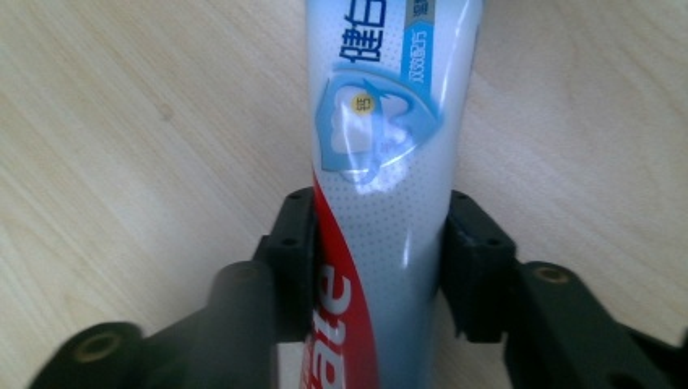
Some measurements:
Question: which one closer to camera, the spot at pixel (65, 269) or the spot at pixel (648, 136)?
A. the spot at pixel (65, 269)
B. the spot at pixel (648, 136)
Answer: B

Question: which is nearer, the spot at pixel (20, 177) or the spot at pixel (623, 277)
A. the spot at pixel (623, 277)
B. the spot at pixel (20, 177)
Answer: A

Question: What's nearer the camera in this picture, the spot at pixel (96, 54) or the spot at pixel (484, 39)?
A. the spot at pixel (96, 54)
B. the spot at pixel (484, 39)
Answer: B

Question: Measure the straight-line distance from the spot at pixel (648, 136) to the spot at pixel (20, 177).
A. 216 mm
B. 32 mm
C. 115 mm
D. 61 mm
Answer: A

Question: How far back from the lens is the spot at pixel (193, 213)?
A. 188 mm
B. 285 mm
C. 124 mm
D. 431 mm
Answer: C

Question: Give the 3D distance separating the spot at pixel (484, 39) and the spot at pixel (65, 269).
A. 80 mm
B. 170 mm
Answer: B

